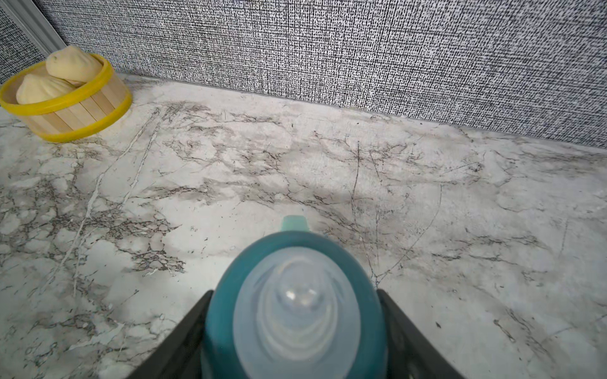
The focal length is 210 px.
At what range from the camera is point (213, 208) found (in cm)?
28.7

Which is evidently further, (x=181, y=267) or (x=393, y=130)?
(x=393, y=130)

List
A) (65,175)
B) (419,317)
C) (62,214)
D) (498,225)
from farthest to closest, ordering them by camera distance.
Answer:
(65,175)
(62,214)
(498,225)
(419,317)

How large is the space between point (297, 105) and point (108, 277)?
0.363 m

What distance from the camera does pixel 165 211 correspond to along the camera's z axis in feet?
0.941

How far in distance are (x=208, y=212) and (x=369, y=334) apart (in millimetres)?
255

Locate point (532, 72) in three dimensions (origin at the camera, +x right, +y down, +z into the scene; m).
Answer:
(0.300, -0.132, 0.268)

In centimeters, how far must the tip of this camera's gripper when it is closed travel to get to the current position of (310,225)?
17.5

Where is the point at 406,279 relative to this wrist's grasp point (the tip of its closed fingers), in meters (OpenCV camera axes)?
(0.119, 0.046, 0.133)

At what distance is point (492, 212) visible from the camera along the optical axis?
27.0 centimetres

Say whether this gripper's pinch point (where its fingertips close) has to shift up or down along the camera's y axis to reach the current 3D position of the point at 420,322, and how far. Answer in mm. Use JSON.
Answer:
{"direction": "down", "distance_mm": 75}

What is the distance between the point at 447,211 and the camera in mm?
273

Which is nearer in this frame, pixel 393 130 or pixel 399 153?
pixel 399 153

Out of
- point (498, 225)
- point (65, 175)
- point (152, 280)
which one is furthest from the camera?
point (65, 175)

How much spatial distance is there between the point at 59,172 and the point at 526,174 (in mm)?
700

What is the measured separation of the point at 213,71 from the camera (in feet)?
1.415

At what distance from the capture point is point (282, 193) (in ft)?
0.977

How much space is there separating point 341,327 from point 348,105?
36.8 cm

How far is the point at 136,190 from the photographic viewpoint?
1.009 feet

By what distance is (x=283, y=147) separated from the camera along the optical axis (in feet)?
1.141

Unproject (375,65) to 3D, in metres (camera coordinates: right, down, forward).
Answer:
(0.121, -0.168, 0.323)

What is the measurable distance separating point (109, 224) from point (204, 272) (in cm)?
15.3

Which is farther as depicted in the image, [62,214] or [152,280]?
[62,214]

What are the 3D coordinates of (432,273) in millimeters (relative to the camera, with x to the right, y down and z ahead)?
(149, 91, 231)

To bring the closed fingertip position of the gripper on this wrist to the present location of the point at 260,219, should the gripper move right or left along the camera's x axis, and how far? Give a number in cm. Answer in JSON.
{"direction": "left", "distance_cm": 4.6}

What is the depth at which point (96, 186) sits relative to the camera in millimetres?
315

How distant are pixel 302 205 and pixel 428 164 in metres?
0.200
